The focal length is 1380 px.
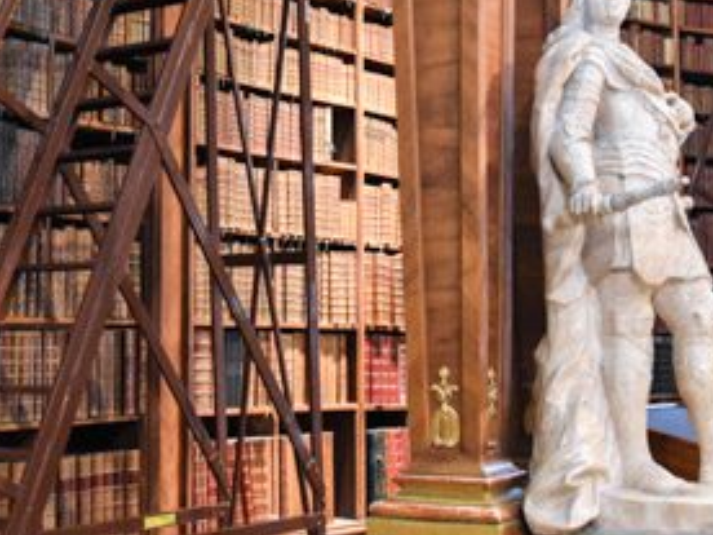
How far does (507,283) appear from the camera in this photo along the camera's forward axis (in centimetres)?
384

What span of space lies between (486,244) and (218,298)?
2490 millimetres

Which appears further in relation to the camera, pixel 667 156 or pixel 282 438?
pixel 282 438

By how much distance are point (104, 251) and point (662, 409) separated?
1.86 meters

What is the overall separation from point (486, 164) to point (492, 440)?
0.74 meters

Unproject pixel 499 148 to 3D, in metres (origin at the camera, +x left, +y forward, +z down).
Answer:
(-0.39, 3.81, -0.33)

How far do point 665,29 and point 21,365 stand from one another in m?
6.14

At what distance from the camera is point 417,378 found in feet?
12.6

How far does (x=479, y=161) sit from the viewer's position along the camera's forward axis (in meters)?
3.73

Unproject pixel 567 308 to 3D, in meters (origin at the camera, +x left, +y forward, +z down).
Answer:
(-0.55, 3.66, 0.11)

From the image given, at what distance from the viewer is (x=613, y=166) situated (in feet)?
12.1

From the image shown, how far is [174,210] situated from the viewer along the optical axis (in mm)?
6396

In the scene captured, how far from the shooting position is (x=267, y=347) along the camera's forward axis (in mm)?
7150

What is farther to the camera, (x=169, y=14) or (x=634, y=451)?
(x=169, y=14)

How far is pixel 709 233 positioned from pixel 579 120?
22.2ft

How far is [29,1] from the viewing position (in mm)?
5740

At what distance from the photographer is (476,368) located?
3.73 m

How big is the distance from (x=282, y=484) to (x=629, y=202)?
146 inches

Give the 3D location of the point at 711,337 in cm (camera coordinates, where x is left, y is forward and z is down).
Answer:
(-95, 376, 18)

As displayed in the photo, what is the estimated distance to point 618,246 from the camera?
3632 millimetres

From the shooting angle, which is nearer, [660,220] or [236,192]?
[660,220]
